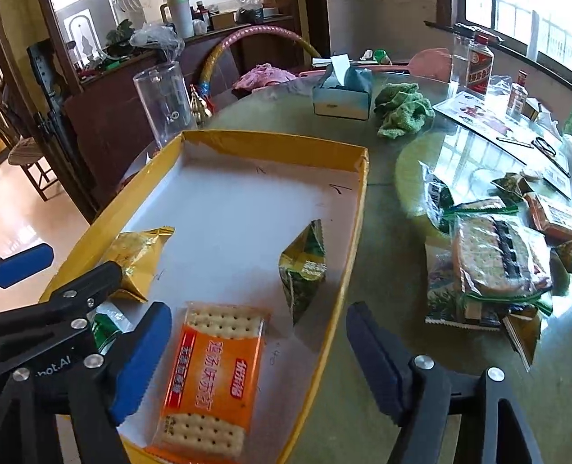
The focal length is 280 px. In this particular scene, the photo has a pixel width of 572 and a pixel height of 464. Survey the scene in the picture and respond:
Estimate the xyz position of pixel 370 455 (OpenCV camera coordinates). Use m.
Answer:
(0.068, 0.163, 0.148)

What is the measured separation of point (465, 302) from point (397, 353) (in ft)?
0.396

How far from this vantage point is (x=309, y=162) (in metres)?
0.295

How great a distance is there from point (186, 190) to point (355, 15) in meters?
1.815

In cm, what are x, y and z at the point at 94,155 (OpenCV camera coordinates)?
(-81.1, -33.5, 95.0)

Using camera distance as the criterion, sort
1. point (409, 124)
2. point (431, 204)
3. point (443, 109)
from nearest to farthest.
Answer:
1. point (431, 204)
2. point (409, 124)
3. point (443, 109)

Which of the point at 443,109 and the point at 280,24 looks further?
the point at 280,24

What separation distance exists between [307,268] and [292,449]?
13.7cm

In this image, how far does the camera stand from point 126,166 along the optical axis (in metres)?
1.066

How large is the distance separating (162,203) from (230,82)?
1.150 m

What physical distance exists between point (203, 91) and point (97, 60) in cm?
52.4

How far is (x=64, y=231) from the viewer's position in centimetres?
138.2

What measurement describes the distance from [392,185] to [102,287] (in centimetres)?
30.0

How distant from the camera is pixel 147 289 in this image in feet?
0.685

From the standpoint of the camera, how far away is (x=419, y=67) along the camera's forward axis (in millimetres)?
559

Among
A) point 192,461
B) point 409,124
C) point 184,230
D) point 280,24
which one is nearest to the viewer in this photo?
point 192,461

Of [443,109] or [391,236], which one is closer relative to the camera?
[391,236]

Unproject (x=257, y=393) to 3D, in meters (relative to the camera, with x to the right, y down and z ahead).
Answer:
(-0.016, 0.105, 0.158)

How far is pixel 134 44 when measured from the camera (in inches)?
33.59

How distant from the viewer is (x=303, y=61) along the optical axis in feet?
4.612

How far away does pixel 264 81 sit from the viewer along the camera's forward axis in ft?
1.790

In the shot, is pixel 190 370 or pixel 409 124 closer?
pixel 190 370

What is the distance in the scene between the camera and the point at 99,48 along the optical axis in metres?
0.822
